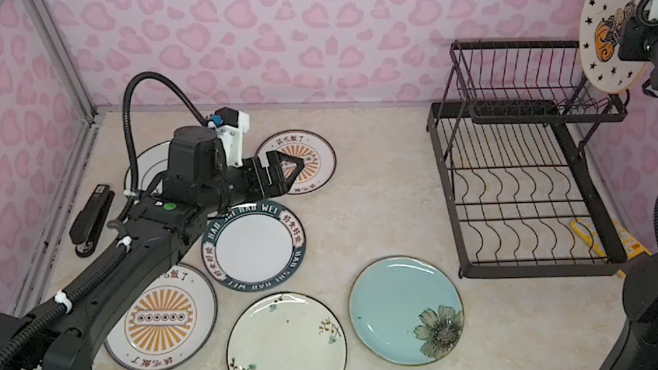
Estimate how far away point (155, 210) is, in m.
0.625
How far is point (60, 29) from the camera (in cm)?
109.2
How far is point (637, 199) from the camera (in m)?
1.062
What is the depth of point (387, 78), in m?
1.201
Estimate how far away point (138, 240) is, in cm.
57.0
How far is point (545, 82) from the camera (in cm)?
122.6
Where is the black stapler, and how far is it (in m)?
(101, 198), 1.038 m
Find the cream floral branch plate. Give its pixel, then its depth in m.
(287, 353), 0.855 m
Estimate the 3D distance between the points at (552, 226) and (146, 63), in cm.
93.1
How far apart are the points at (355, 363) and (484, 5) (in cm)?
74.6
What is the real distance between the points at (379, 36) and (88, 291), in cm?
82.5
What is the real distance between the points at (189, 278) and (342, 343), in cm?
29.9
